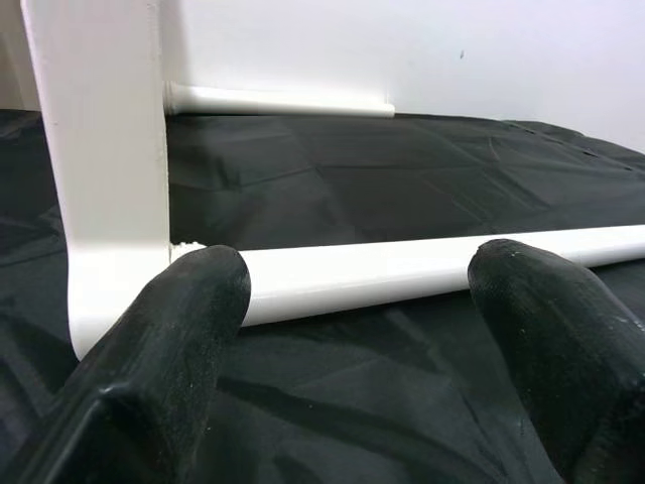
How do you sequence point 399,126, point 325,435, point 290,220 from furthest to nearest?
point 399,126 > point 290,220 > point 325,435

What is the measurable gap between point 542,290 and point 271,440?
11.4 centimetres

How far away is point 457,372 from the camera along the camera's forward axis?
18.5cm

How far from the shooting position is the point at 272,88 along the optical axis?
669 mm

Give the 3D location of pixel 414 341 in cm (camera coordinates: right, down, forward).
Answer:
(4.2, 4.9, 20.0)

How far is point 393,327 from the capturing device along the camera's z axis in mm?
208

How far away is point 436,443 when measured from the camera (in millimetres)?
155

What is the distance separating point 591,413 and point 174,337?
0.064 m

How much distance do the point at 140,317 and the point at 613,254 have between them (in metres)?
0.335

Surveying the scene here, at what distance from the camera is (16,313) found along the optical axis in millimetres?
190

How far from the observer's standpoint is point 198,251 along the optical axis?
0.304 feet

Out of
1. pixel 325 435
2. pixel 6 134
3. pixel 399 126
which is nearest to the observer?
pixel 325 435

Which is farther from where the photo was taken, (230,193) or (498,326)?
(230,193)

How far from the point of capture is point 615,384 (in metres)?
0.056

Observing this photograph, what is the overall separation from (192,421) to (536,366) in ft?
0.198

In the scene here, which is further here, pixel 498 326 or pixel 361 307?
pixel 361 307

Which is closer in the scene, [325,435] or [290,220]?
[325,435]

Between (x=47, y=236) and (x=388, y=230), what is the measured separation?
0.742 feet

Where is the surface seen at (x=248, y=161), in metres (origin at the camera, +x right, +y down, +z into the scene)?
(-0.081, -0.080, 0.425)

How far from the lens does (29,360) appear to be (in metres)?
0.165

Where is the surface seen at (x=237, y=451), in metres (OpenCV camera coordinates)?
(-0.031, 0.074, 0.142)

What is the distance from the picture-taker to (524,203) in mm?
395

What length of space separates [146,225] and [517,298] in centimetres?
15.6
